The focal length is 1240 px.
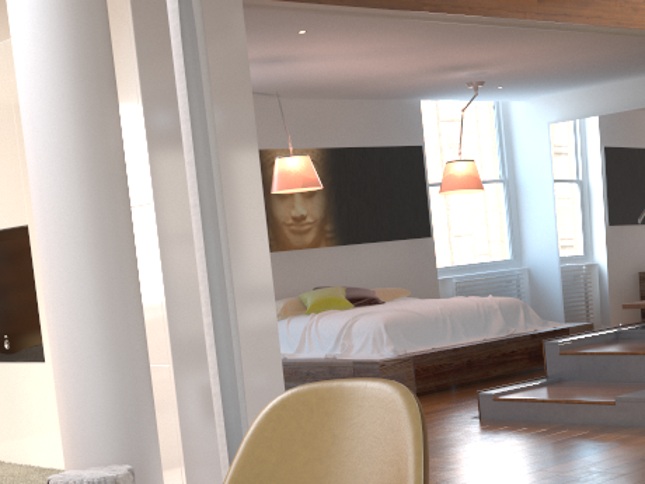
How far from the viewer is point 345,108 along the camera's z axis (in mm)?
11125

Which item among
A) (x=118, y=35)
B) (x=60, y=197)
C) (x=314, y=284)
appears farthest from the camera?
(x=314, y=284)

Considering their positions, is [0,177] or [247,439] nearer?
[247,439]

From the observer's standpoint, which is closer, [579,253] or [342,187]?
[342,187]

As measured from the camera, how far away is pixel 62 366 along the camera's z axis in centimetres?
436

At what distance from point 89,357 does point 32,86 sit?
0.92 metres

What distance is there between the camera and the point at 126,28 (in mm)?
5783

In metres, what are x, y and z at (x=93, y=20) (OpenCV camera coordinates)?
(-0.76, -0.74, 4.40)

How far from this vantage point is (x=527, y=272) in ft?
41.4

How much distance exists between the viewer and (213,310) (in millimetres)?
4034

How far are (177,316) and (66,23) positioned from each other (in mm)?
1784

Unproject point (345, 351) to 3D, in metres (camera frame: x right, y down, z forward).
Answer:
(0.16, 0.77, 8.82)

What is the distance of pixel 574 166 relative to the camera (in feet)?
39.1

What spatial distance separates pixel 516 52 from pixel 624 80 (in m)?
2.73

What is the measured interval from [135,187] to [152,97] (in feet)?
1.36

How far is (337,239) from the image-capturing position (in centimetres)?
1094

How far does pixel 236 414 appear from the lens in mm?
4031

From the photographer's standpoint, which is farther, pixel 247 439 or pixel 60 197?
pixel 60 197

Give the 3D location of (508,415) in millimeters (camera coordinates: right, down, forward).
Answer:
(1031, 967, 6828)

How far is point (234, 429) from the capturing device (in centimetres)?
403

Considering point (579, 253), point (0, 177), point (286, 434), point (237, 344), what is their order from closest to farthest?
point (286, 434)
point (237, 344)
point (0, 177)
point (579, 253)

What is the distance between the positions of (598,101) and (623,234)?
131 centimetres

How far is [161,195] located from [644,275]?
21.9 feet
